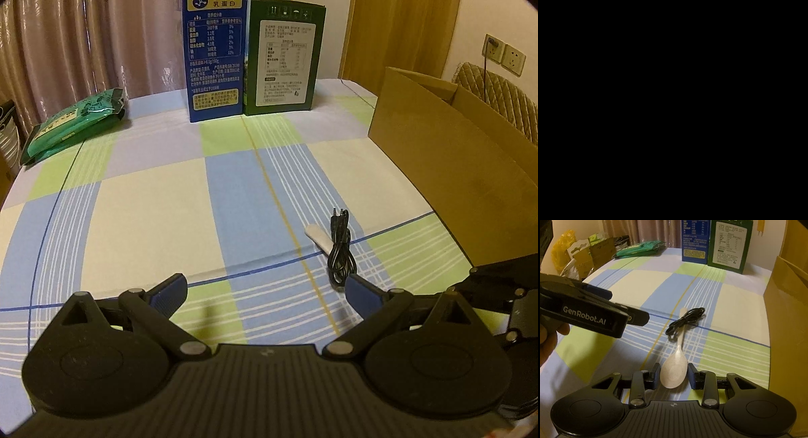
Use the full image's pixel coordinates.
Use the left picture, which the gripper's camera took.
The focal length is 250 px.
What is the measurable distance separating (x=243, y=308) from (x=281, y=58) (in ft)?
1.17

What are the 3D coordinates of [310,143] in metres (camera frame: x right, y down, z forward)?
(0.065, -0.109, 0.358)

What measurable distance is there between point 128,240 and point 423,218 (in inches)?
13.40

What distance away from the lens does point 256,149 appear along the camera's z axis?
0.34 meters

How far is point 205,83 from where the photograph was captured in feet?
1.11

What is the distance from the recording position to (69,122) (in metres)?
0.30

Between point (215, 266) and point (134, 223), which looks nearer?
point (215, 266)

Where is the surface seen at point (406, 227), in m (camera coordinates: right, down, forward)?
(0.163, 0.012, 0.262)

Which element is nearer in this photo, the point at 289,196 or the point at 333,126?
the point at 289,196

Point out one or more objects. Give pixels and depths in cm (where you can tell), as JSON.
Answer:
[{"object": "cable", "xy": [339, 256]}, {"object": "green carton", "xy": [285, 61], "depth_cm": 34.6}, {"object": "blue carton", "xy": [215, 61], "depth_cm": 31.7}, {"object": "green packet", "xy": [78, 125], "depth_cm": 31.3}, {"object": "open cardboard box", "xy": [454, 162], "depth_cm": 23.0}]

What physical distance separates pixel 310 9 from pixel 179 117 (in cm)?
28.3

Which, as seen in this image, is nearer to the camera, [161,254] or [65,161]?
[161,254]

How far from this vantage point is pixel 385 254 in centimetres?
23.6

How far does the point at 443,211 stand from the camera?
0.26 metres

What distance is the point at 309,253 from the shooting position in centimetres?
23.4

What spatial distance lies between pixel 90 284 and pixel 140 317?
0.17 metres

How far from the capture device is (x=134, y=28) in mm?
829

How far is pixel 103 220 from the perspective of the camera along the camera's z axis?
0.781 ft
